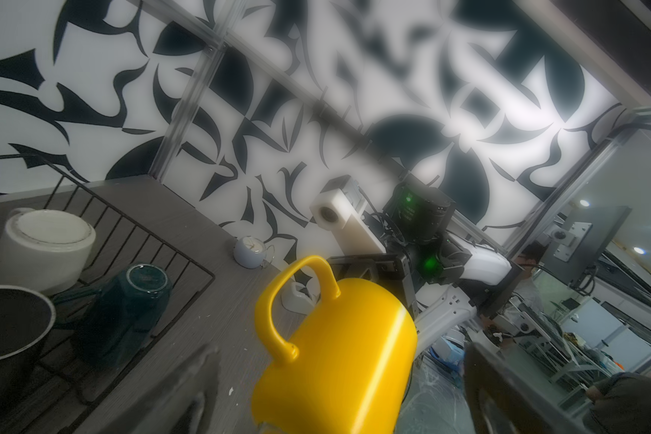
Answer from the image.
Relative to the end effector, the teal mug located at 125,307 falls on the left.
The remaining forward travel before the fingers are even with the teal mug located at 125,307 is 17 cm.
